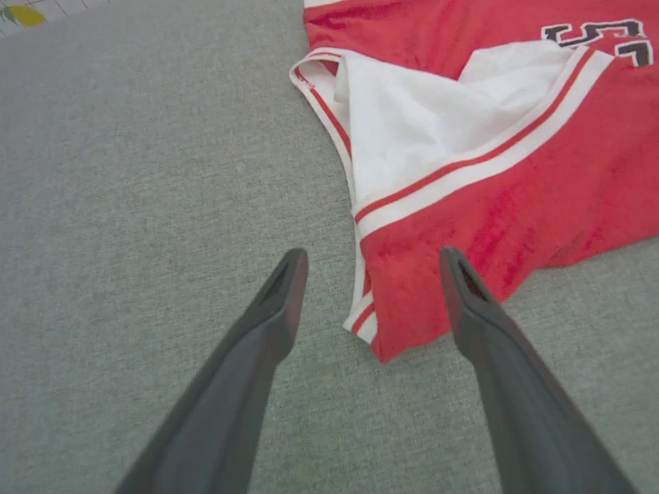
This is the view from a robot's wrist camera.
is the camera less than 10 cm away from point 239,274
No

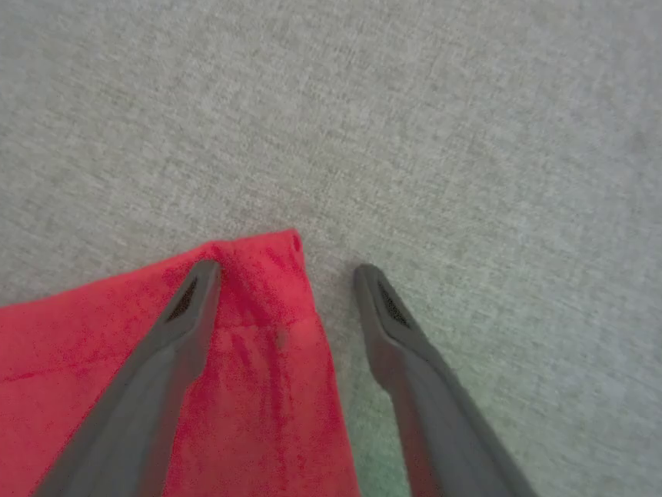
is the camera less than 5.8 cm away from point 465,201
No

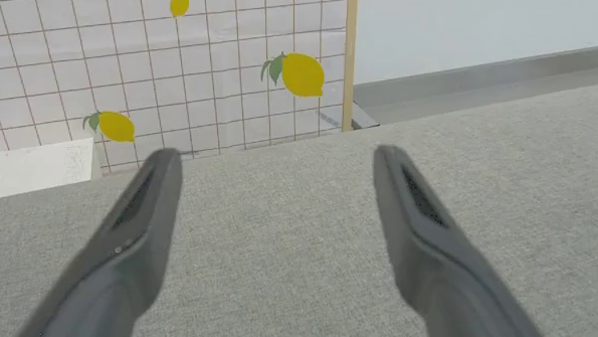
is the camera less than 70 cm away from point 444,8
No

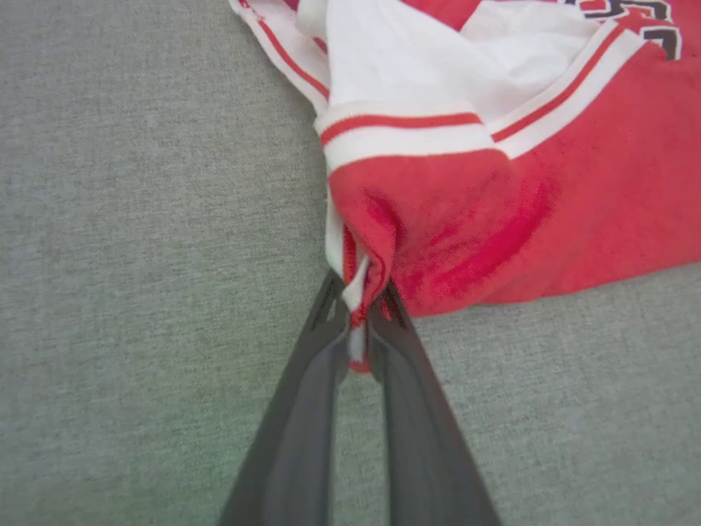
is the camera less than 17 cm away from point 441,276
Yes

